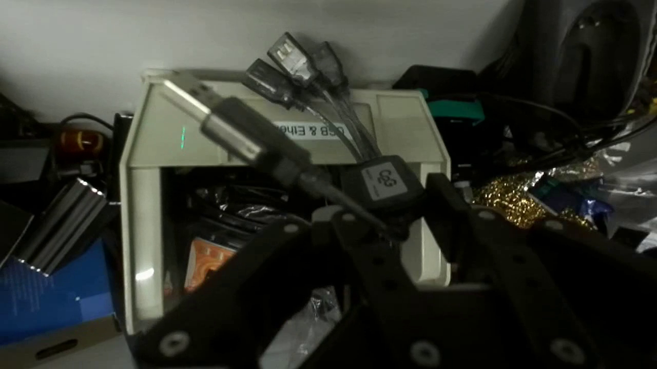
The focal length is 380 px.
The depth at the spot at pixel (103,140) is 13.3 in.
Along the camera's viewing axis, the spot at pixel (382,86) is 13.9 in out.
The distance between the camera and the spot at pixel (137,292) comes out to 9.4 in.
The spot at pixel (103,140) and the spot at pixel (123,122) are 1.3 in apart.
